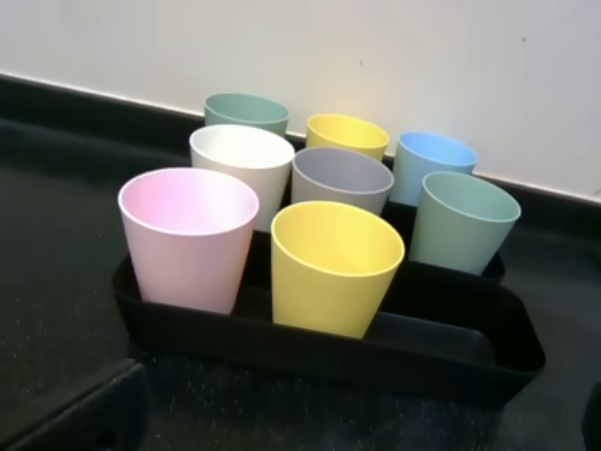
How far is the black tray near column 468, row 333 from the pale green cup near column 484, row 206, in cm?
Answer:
The black tray near column 468, row 333 and the pale green cup near column 484, row 206 are 10.3cm apart.
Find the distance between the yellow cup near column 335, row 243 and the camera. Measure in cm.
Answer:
The distance from the camera to the yellow cup near column 335, row 243 is 29.3cm.
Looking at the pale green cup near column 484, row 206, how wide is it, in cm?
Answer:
From the image, the width of the pale green cup near column 484, row 206 is estimated at 6.5cm.
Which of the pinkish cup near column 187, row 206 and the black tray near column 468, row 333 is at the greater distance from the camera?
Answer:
Between the pinkish cup near column 187, row 206 and the black tray near column 468, row 333, the more distant from the lens is the black tray.
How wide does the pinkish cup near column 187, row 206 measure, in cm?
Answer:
Width-wise, the pinkish cup near column 187, row 206 comes in at 6.6cm.
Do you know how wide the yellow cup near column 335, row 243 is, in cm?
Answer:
In reality, the yellow cup near column 335, row 243 is 6.6cm wide.
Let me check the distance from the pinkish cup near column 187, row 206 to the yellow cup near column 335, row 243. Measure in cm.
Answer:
A string stretched from the pinkish cup near column 187, row 206 to the yellow cup near column 335, row 243 would measure 9.3cm.
